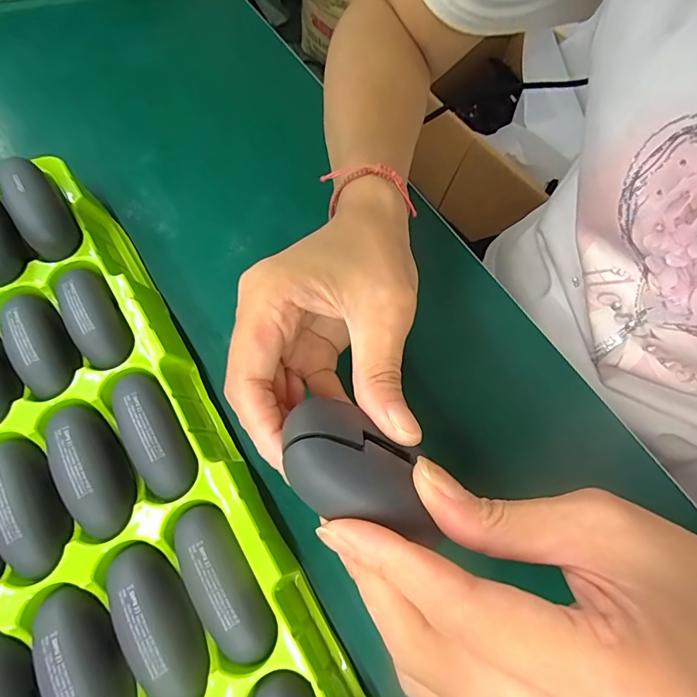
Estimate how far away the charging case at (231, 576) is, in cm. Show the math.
Edge pixels: (187, 509), (261, 662)
Real size ≈ 7.4 cm
Apparent size = √((261 - 187)² + (662 - 509)²) = 170 px
Focal length ≈ 440 px
Depth = focal length · real size / apparent size = 440 · 7.4 / 170 = 19.2 cm
